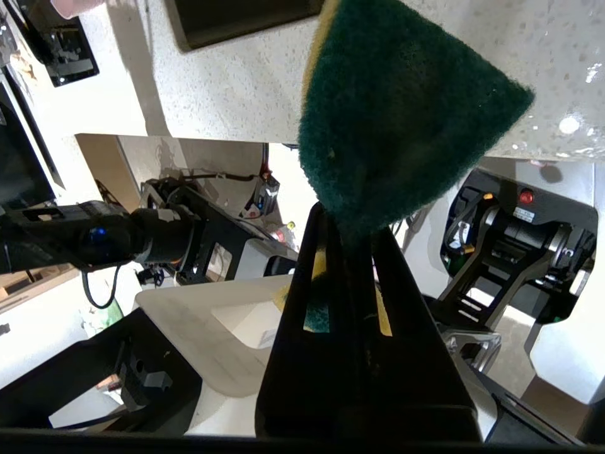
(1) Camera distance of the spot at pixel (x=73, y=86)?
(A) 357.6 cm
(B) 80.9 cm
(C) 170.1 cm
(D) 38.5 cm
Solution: B
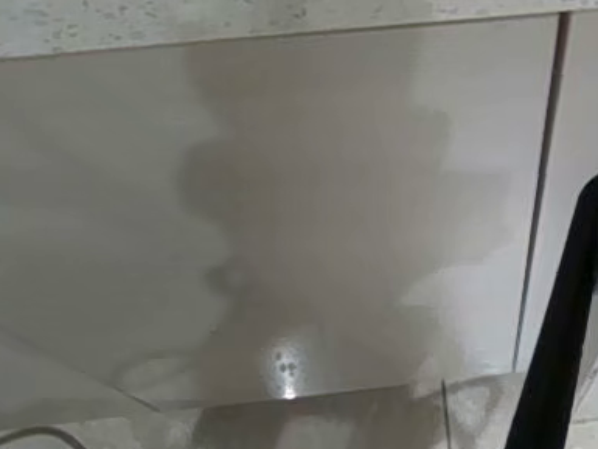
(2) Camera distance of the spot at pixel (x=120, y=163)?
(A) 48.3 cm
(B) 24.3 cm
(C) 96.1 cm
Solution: A
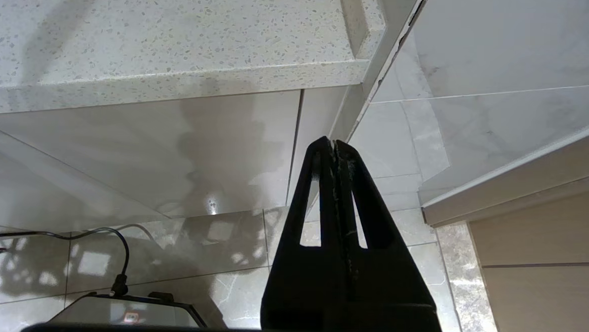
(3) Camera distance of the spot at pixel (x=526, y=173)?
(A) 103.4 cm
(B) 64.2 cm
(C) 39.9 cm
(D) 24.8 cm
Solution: B
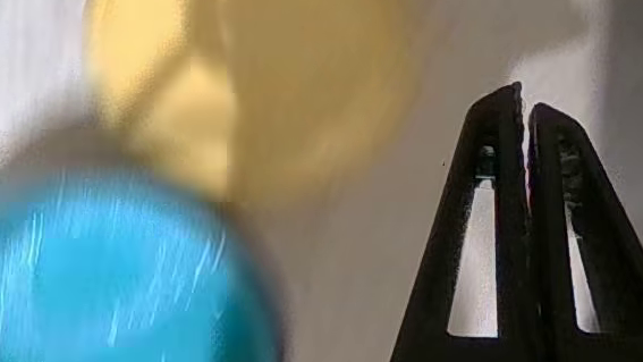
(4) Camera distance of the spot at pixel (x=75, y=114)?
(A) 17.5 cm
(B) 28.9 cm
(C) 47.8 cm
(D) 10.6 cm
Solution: B
